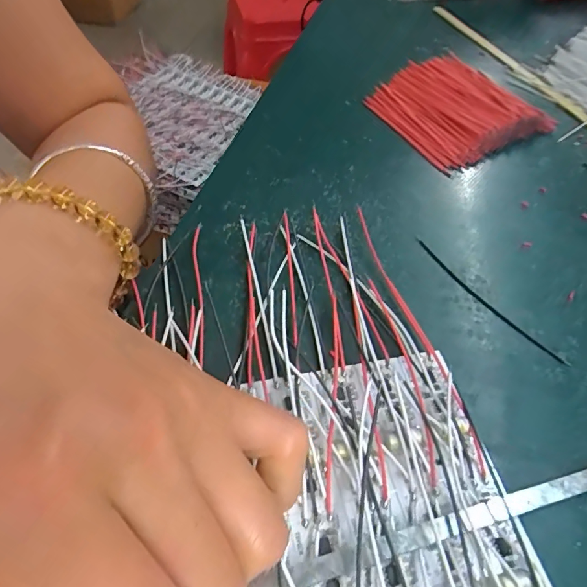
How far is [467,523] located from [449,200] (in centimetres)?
15.6

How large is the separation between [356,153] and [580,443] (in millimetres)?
181

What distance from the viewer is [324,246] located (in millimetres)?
204

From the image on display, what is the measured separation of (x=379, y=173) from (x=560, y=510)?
17.7cm

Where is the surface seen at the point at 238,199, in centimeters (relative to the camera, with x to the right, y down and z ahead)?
(-2.9, -5.0, 22.9)

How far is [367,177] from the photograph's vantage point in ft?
0.80

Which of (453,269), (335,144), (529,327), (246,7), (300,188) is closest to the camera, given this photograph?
(529,327)

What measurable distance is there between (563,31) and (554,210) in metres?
0.20

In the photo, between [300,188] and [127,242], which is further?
[300,188]

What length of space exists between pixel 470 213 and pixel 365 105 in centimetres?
11.4

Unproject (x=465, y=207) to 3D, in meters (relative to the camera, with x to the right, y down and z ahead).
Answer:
(0.090, -0.045, 0.228)

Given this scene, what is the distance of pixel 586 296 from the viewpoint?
0.20 m

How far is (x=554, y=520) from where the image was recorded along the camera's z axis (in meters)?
0.14

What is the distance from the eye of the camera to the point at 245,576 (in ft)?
0.33

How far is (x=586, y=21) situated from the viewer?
31.4cm

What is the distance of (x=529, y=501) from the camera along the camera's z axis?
138mm

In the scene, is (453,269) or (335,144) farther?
(335,144)

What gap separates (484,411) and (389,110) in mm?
204

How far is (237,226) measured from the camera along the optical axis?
0.21 m

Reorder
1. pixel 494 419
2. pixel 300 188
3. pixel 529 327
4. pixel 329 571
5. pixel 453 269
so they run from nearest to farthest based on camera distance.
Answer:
pixel 329 571, pixel 494 419, pixel 529 327, pixel 453 269, pixel 300 188

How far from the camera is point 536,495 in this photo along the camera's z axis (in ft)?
0.46

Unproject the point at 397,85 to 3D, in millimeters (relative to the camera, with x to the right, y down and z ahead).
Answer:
(71, -141, 295)

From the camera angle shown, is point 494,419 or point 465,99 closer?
point 494,419
